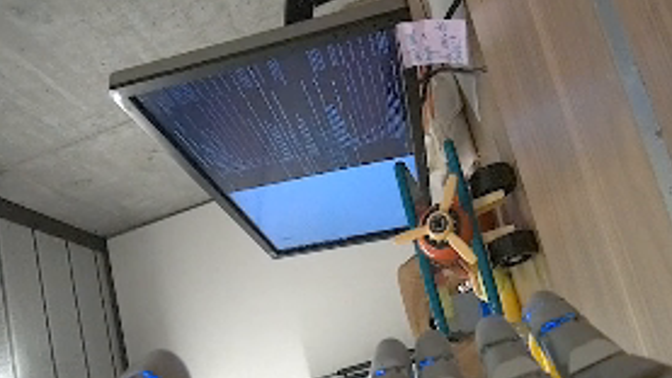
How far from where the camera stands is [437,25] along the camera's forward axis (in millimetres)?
654

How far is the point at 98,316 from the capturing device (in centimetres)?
240.4

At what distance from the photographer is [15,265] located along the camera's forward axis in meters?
2.045

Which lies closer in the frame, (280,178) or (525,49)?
(525,49)

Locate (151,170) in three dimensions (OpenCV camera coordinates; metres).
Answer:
(-0.755, -0.050, 2.228)

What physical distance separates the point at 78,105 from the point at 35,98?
12.5 cm

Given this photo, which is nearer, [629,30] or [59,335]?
[629,30]

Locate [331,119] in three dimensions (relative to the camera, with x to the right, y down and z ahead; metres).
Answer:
(-0.009, -0.083, 0.801)

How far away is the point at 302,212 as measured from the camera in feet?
3.455

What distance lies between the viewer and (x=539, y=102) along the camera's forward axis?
42.9 centimetres

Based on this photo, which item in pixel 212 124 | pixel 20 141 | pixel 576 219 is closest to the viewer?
pixel 576 219

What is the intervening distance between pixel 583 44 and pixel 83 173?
2.109 metres

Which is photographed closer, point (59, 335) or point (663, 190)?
point (663, 190)

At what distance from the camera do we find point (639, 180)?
0.283m

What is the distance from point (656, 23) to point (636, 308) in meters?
0.156

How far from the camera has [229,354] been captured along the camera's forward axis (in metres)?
2.442

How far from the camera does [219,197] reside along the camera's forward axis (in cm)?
95.7

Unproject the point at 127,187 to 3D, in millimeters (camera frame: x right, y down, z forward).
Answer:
(-882, 12, 2288)

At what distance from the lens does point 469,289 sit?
90.5 centimetres

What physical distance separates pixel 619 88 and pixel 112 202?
2358 mm

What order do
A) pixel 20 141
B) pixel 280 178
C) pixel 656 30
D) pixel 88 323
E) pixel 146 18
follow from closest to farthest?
pixel 656 30 → pixel 280 178 → pixel 146 18 → pixel 20 141 → pixel 88 323

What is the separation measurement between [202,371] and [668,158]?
246.4 cm

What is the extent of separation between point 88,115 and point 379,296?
4.418 ft
